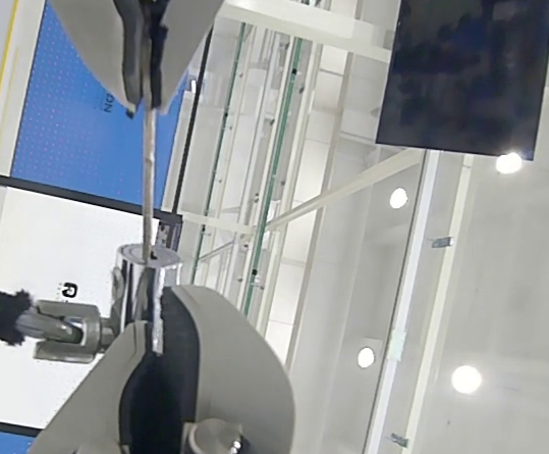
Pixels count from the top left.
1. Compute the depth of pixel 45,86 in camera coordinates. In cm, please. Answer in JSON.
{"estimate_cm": 269}
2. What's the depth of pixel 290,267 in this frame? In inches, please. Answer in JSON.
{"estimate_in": 208}
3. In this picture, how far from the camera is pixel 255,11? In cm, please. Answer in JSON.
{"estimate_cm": 310}
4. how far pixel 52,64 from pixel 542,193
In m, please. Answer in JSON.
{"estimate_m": 3.62}
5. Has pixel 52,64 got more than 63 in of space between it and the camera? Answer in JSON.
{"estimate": true}
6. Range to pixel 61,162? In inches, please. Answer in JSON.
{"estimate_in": 105}
